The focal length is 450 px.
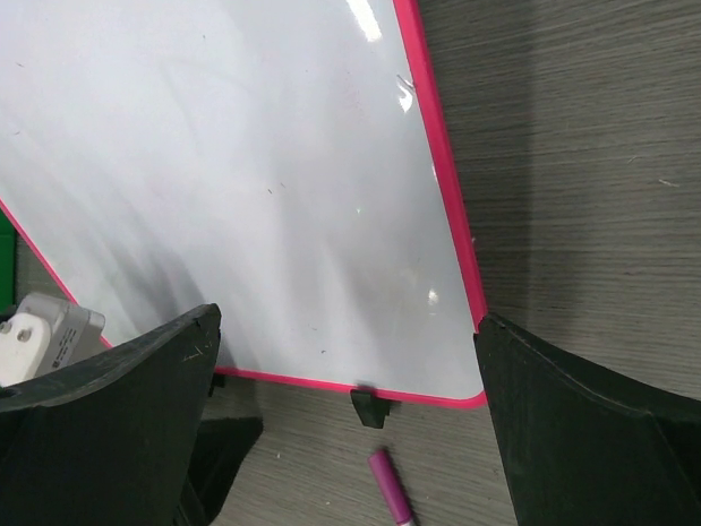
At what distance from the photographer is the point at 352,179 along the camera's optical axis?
0.579ft

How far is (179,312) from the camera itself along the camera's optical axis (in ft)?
0.991

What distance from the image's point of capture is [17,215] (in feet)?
1.081

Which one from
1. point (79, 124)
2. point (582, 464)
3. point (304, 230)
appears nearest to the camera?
point (582, 464)

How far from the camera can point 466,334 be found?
0.640 feet

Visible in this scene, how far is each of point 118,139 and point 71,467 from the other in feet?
0.655

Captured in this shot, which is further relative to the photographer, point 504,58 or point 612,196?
point 504,58

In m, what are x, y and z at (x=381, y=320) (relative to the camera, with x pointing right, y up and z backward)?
(0.015, -0.028, -0.216)

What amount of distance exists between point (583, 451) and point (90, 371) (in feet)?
0.313

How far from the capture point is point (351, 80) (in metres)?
0.153

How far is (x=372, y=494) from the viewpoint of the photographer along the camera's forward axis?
0.932ft

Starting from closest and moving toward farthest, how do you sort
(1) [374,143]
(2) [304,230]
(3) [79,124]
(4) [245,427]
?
(1) [374,143] → (2) [304,230] → (3) [79,124] → (4) [245,427]

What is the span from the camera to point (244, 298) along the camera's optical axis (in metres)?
0.257

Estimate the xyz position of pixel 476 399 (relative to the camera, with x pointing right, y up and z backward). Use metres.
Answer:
(0.062, -0.067, -0.216)

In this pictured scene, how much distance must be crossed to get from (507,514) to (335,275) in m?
0.164

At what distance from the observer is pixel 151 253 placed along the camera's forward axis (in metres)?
0.277

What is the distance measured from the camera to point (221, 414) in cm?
35.6

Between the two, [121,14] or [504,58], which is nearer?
[121,14]

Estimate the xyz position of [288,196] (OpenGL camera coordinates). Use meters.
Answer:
(-0.028, 0.030, -0.198)

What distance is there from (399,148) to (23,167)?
263mm

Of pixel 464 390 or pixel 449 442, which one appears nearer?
pixel 464 390

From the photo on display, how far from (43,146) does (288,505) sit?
0.287m

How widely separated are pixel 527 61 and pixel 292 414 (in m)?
0.270
